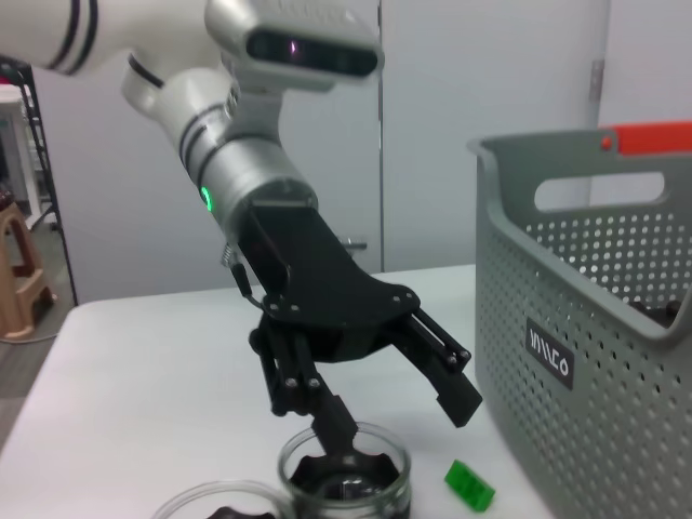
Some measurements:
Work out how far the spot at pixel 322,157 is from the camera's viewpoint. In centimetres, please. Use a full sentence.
Along the camera's viewing axis, the spot at pixel 322,157 is 78.9 cm out.
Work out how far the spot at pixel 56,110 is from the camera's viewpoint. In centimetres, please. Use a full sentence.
Along the camera's viewing axis, the spot at pixel 56,110 is 74.7 cm out.
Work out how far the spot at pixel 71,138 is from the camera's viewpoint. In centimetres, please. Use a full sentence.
Along the camera's viewing axis, the spot at pixel 71,138 is 75.9 cm out.
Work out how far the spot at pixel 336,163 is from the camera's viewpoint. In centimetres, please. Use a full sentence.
Along the camera's viewing axis, the spot at pixel 336,163 is 79.3 cm out.
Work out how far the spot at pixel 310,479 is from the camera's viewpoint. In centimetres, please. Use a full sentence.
Along the camera's viewing axis, the spot at pixel 310,479 is 38.5 cm out.
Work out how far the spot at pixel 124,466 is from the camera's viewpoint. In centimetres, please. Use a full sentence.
Along the camera's viewing axis, the spot at pixel 124,466 is 44.7 cm out.
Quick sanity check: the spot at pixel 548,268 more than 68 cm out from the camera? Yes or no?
no
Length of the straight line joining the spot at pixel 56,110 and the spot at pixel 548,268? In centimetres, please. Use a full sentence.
The Euclidean distance from the spot at pixel 56,110 to the spot at pixel 548,268 measures 62.0 cm.
